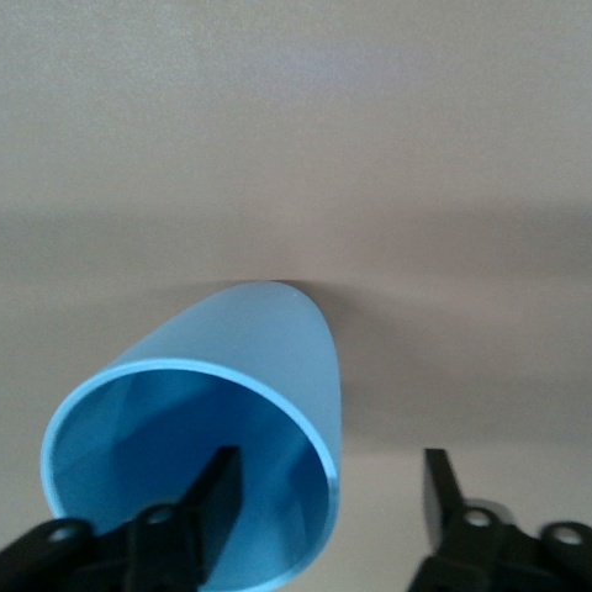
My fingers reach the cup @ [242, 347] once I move 2 cm left, 5 cm up and 3 cm back.
